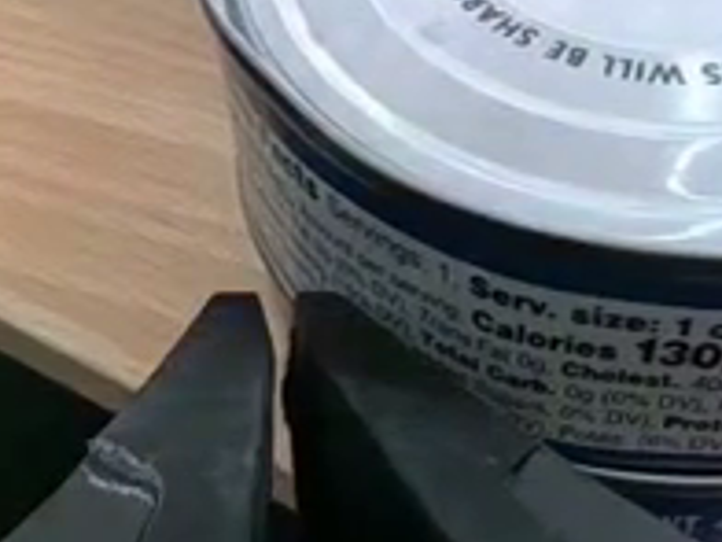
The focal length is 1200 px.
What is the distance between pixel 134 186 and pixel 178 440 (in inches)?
4.14

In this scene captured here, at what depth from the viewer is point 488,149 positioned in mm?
90

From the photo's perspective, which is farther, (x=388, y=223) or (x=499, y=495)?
(x=388, y=223)

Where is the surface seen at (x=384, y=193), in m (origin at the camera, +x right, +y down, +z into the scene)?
(0.002, -0.006, 0.092)

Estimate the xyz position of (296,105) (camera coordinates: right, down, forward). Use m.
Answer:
(-0.005, -0.013, 0.094)

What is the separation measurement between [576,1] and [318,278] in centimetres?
3.3

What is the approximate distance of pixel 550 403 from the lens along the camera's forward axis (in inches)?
4.02

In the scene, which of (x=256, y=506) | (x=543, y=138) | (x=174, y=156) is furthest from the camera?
(x=174, y=156)

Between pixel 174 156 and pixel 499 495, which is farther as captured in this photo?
pixel 174 156

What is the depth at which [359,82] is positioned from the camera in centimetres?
9.5

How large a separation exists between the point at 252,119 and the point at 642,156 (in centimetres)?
3.4

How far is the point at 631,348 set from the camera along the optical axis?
93mm

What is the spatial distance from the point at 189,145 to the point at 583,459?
0.092m

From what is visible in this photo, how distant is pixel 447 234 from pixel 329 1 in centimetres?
2.4

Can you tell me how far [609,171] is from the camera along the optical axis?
3.48 inches

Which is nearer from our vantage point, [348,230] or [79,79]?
[348,230]

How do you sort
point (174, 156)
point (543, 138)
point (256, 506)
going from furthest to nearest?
point (174, 156) > point (543, 138) > point (256, 506)

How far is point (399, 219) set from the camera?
9.3cm

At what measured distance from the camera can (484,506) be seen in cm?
7.1

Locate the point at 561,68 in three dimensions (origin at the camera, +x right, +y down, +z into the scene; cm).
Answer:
(1.5, -1.6, 9.4)

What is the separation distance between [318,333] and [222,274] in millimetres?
70

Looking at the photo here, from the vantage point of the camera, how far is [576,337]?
0.309 ft

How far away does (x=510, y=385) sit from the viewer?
103mm
